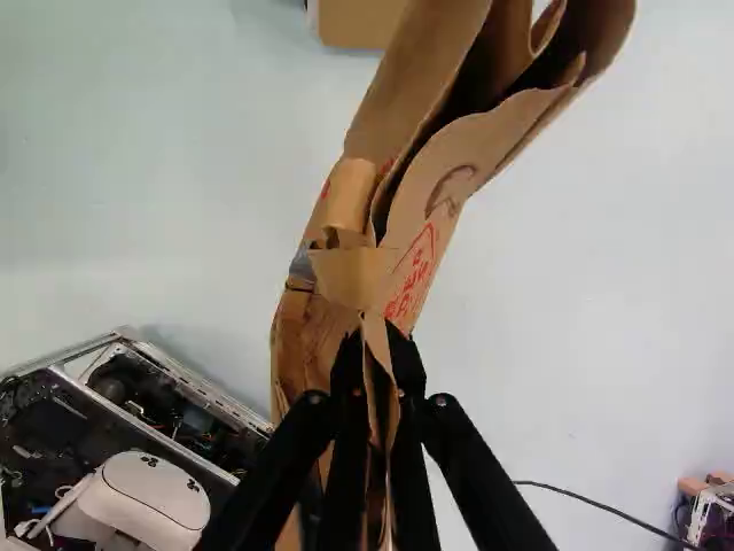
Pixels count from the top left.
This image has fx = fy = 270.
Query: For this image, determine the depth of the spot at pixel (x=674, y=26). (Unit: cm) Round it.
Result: approximately 125 centimeters
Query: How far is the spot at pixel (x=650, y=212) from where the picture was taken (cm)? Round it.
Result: approximately 120 centimeters
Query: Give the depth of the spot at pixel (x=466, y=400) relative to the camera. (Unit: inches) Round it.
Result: approximately 38 inches
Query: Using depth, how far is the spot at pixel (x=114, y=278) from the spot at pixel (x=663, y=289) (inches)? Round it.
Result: approximately 82 inches
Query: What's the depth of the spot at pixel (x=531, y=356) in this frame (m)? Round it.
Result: approximately 1.05 meters
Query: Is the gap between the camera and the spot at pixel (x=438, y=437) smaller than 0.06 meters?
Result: no
